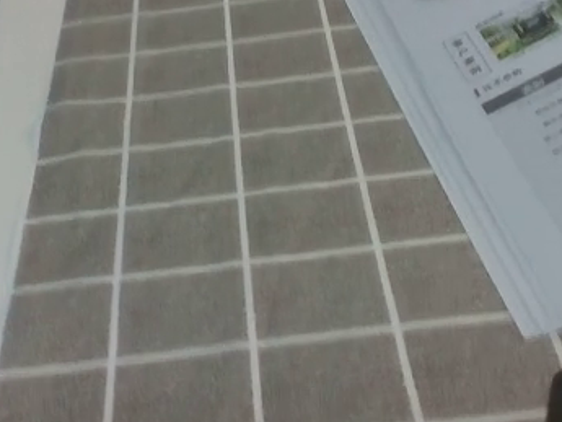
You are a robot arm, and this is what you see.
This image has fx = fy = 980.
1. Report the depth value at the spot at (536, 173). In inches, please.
15 in
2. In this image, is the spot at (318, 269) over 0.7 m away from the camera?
No
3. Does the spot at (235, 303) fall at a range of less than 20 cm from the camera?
No
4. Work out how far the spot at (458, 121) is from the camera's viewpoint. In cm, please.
42 cm
